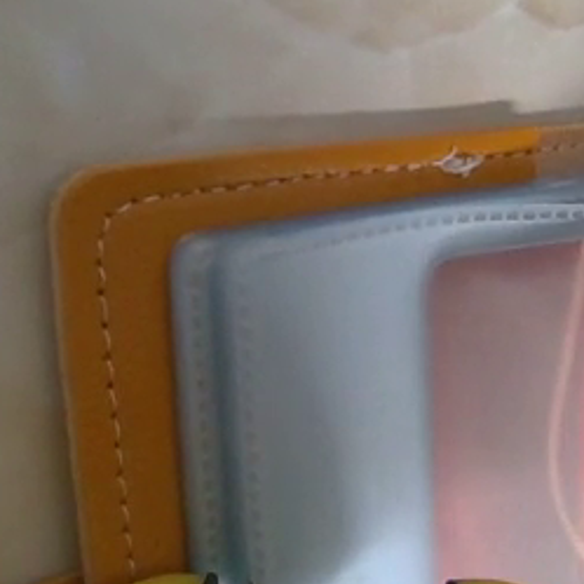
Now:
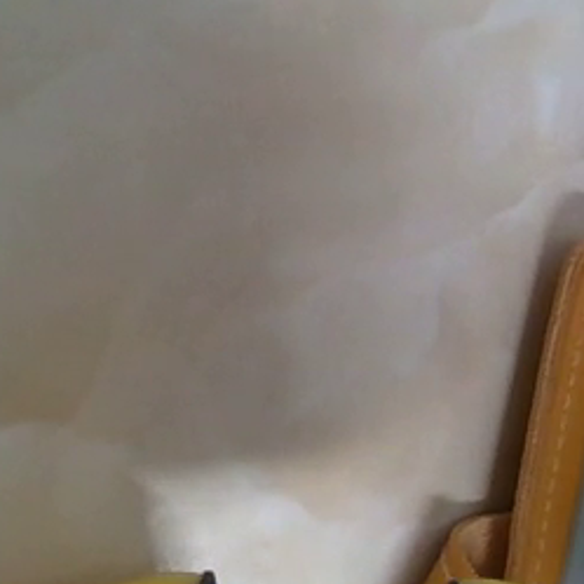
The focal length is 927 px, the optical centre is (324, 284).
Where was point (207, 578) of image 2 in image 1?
on the gripper
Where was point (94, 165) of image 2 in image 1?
out of view
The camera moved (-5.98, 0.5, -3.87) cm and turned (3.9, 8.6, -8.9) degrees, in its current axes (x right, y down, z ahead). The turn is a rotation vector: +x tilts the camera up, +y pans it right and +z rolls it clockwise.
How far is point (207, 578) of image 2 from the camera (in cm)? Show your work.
Match in image 1: it moves with the camera, so can't triangulate
Depth by eye ≈ 8.9 cm
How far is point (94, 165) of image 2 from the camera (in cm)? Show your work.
Match in image 1: out of view, so can't triangulate
Depth by eye ≈ 7.9 cm
